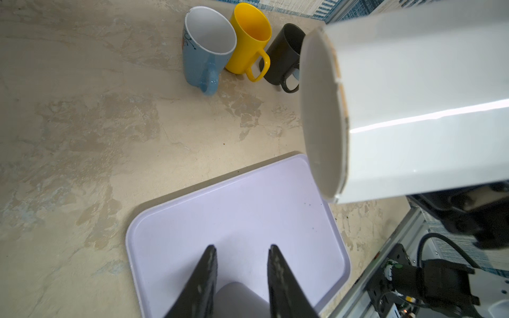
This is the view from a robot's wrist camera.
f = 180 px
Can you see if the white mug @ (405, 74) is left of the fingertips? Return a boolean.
False
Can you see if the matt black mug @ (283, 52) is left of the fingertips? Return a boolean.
False
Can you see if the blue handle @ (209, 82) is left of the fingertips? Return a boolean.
True
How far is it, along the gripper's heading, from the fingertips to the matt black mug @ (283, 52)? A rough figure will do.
14 in more.
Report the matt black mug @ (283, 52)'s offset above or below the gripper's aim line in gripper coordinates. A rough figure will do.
You'd move 4 in up.
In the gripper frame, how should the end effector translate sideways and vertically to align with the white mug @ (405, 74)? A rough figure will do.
The alignment correction needed for the white mug @ (405, 74) in gripper coordinates is 2 in right and 3 in up.
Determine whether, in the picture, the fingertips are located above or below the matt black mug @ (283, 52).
In the picture, the fingertips are below the matt black mug @ (283, 52).
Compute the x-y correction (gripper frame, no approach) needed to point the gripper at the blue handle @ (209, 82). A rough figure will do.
The gripper should go 2 in left and 2 in up.
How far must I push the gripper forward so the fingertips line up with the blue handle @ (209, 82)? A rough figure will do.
The blue handle @ (209, 82): 9 in.
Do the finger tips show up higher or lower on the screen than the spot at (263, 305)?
The finger tips are higher in the image.
